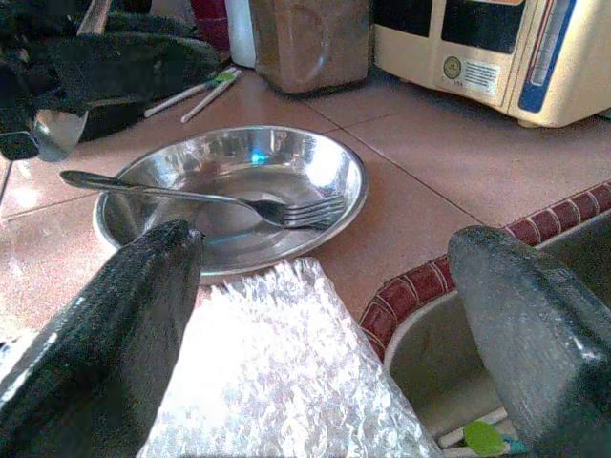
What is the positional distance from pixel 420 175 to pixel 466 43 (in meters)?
0.125

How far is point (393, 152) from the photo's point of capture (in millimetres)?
311

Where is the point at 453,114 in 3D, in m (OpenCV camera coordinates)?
(0.143, -0.102, 0.357)

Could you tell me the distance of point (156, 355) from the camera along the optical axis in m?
0.070

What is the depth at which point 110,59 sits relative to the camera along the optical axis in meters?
0.145

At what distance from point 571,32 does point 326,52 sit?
210 mm

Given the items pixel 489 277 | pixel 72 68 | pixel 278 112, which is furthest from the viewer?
pixel 278 112

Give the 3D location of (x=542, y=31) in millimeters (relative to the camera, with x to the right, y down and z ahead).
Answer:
(165, -131, 259)

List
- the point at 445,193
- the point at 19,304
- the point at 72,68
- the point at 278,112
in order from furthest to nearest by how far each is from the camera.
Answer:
the point at 278,112, the point at 445,193, the point at 19,304, the point at 72,68

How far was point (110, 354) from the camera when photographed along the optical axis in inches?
2.23

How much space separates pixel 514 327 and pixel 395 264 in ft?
0.461

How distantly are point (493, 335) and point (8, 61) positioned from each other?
186 mm

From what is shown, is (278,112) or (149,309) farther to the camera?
(278,112)

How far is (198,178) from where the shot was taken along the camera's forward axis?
0.925ft

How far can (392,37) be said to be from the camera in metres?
0.381

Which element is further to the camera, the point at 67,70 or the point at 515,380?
the point at 67,70

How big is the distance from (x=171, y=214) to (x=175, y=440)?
166 millimetres

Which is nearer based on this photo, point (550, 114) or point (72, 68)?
point (72, 68)

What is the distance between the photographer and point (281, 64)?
391mm

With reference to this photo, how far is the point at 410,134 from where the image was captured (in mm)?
334

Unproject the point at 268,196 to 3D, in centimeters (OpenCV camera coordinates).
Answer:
(-2.4, -1.9, 26.9)

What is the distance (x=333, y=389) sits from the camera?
0.383 feet

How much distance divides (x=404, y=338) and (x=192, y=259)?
140 millimetres
